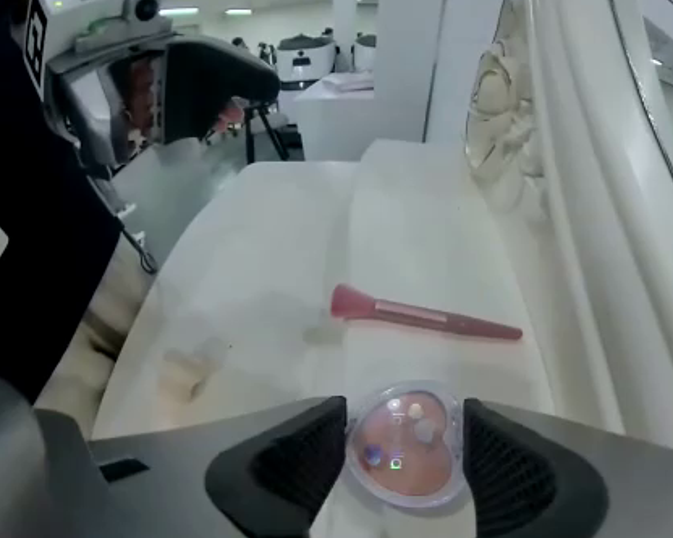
Q: what is distance of the pink makeup brush at x=426, y=319 to the camera
In metres, please. Return JSON.
A: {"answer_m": 0.132}
Q: How far from the camera would you say point x=392, y=419 is? In metres, please. Return JSON.
A: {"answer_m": 0.102}
Q: Of point x=626, y=311 and point x=290, y=335, which sits deeper in the scene? Return JSON.
A: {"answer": "point x=290, y=335"}
Q: I'd like to know which is nearer the camera: point x=240, y=383 or point x=510, y=68. Return JSON.
A: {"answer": "point x=510, y=68"}
Q: please estimate depth for point x=452, y=212
In metres, please. Return JSON.
A: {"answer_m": 0.207}
Q: How far away from the viewer does point x=581, y=349 sit? In metres, please. Return JSON.
A: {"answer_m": 0.066}
Q: Distance, point x=290, y=335 to the pink makeup brush at x=426, y=319? In metres, please. Return JSON.
A: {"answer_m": 0.157}
